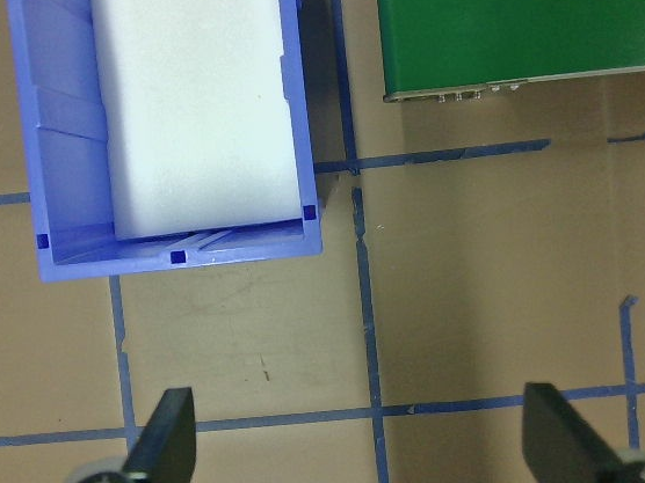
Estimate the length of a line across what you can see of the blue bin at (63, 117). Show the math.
Real size ≈ 20.2 cm
Opposite edges: (21, 106), (302, 78)
Apparent size = sqrt((302 - 21)^2 + (106 - 78)^2) = 282 px
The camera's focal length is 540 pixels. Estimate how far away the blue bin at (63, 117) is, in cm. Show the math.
Depth = focal length * real size / apparent size = 540 * 20.2 / 282 = 38.7 cm
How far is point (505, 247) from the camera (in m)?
0.505
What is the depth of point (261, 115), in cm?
48.0
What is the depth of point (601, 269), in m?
0.502
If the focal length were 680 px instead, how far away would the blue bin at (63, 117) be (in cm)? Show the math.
Depth = focal length * real size / apparent size = 680 * 20.2 / 282 = 48.7 cm
